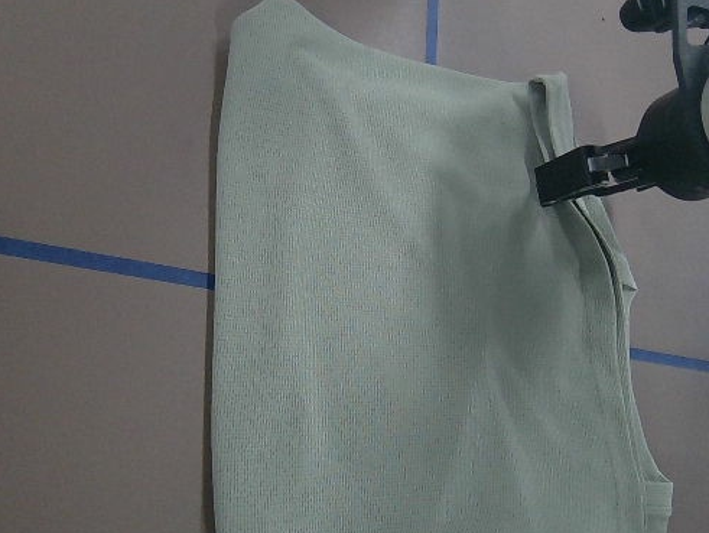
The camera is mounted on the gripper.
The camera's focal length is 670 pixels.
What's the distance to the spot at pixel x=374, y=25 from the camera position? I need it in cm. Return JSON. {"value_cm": 52.3}
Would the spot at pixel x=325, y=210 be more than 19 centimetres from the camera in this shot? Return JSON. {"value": true}
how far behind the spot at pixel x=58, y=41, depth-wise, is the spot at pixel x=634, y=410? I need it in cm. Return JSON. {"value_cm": 10.8}
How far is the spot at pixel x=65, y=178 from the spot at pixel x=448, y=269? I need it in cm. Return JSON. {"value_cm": 25.9}
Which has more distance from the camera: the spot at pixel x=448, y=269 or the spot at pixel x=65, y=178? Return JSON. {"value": "spot at pixel x=448, y=269"}
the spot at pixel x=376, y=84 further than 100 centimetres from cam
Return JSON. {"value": false}
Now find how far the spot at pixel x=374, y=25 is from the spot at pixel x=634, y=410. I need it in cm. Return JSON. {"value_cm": 36.7}
